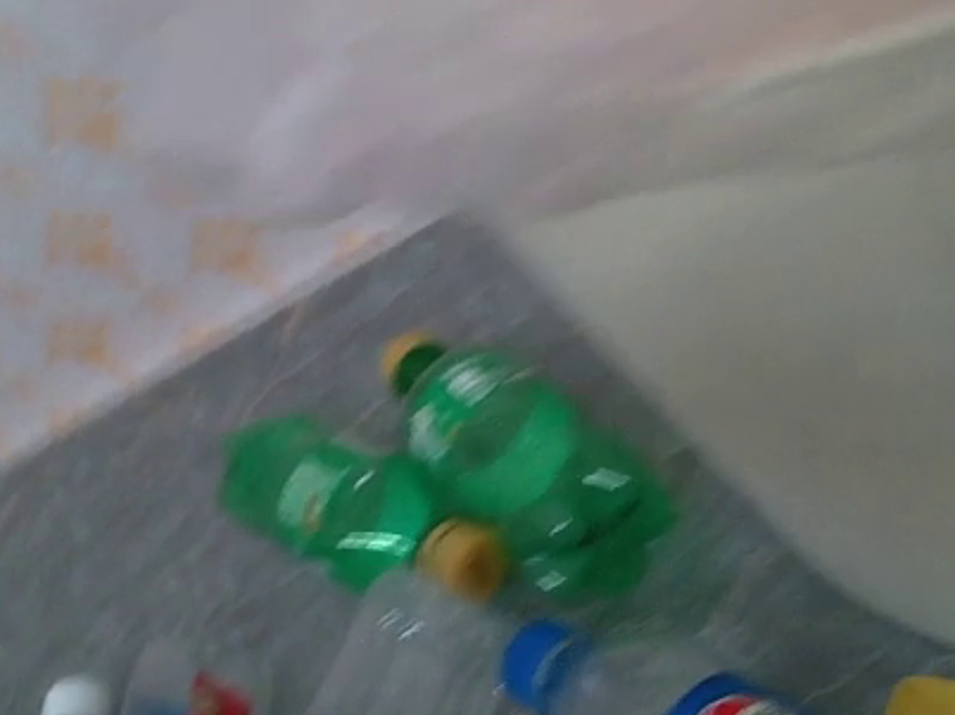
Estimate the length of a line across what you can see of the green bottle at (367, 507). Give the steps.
Actual size ≈ 5.3 cm
Edges: (331, 566), (399, 457)
Size in pixels = sqrt((399 - 331)^2 + (566 - 457)^2) = 128 px
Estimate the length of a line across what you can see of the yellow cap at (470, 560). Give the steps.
Actual size ≈ 3.6 cm
Edges: (425, 538), (505, 578)
Size in pixels = sqrt((505 - 425)^2 + (578 - 538)^2) = 89 px
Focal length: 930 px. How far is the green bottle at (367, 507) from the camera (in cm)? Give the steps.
Distance = focal length * actual size / size in pixels = 930 * 5.3 / 128 = 38.5 cm
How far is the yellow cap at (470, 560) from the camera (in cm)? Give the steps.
Distance = focal length * actual size / size in pixels = 930 * 3.6 / 89 = 37.6 cm
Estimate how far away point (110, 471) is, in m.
0.617
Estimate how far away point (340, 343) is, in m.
0.544
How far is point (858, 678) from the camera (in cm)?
28.5
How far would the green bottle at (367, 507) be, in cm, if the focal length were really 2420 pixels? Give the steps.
Distance = focal length * actual size / size in pixels = 2420 * 5.3 / 128 = 100.2 cm
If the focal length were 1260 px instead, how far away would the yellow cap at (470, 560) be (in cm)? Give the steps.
Distance = focal length * actual size / size in pixels = 1260 * 3.6 / 89 = 51.0 cm
